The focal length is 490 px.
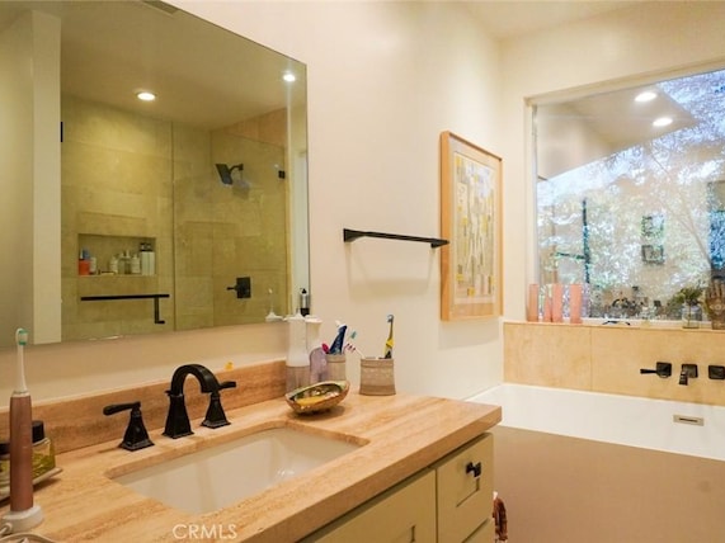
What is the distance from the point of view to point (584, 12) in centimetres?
281

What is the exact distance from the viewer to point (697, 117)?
2760mm

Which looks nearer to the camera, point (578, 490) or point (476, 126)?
point (578, 490)

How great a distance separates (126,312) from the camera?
3.65 ft

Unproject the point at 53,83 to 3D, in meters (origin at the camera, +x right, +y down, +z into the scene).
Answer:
(-0.64, -0.39, 1.00)

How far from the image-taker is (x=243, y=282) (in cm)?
139

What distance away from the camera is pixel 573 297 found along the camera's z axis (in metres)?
3.01

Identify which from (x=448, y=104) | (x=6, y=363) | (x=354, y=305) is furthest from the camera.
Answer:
(x=448, y=104)

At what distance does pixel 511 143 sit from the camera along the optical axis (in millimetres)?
3142

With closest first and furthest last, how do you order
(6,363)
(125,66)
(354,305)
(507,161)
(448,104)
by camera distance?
(6,363)
(125,66)
(354,305)
(448,104)
(507,161)

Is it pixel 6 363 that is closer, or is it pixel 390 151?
pixel 6 363

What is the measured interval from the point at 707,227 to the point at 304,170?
2.33 metres

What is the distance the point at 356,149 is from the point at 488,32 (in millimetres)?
1698

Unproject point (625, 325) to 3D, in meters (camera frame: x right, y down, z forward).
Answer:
(1.48, 0.30, 2.82)

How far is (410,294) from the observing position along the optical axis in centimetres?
213

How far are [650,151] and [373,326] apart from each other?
210 centimetres

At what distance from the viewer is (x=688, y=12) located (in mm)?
2620

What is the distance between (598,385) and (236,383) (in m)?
2.30

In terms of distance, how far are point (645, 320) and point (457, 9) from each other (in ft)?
6.55

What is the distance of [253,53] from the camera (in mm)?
1426

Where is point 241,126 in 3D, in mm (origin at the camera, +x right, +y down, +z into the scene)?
(-353, -425, 1426)

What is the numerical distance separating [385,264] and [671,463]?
1.34 metres

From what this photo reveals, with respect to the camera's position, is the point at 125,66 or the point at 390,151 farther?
the point at 390,151
